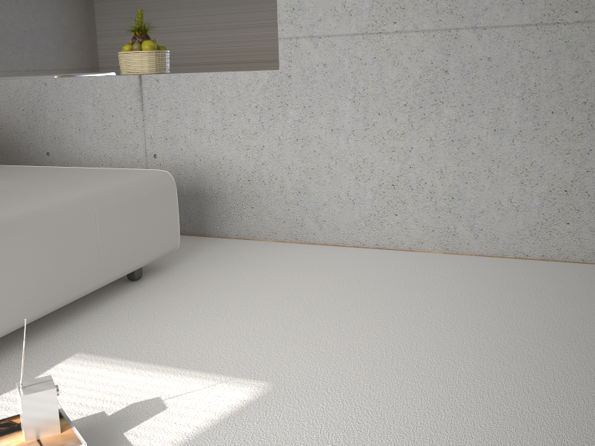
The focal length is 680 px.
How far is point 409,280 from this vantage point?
3294 millimetres

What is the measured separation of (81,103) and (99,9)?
16.7 feet

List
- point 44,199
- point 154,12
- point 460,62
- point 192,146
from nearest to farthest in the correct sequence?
point 44,199 < point 460,62 < point 192,146 < point 154,12

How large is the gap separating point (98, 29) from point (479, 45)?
6804 mm

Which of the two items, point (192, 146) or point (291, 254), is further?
point (192, 146)

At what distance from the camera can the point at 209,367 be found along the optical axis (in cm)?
240

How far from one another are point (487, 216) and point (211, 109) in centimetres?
171

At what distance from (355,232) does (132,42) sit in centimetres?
203

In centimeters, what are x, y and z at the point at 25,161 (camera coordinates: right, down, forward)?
(-189, -43, 466)

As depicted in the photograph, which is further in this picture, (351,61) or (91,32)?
(91,32)

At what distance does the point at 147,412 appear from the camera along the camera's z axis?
2.11 meters

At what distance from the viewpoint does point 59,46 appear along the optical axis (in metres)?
8.32

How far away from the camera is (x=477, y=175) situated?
3.58 metres

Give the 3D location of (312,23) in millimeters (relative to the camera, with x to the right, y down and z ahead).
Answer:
(81, -1104, 3714)

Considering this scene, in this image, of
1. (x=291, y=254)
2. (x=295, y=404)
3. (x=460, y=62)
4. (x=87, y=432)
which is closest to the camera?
(x=87, y=432)

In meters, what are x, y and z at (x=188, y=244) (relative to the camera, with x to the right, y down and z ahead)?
(-0.65, 0.13, 4.08)

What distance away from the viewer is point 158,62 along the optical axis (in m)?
4.51

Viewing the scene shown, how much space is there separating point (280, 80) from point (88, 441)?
2433 millimetres

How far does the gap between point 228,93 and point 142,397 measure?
87.6 inches

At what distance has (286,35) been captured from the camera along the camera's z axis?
12.4 feet

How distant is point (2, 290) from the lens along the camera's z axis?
8.03ft

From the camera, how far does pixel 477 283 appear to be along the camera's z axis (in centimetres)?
322

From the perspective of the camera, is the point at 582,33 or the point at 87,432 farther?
the point at 582,33
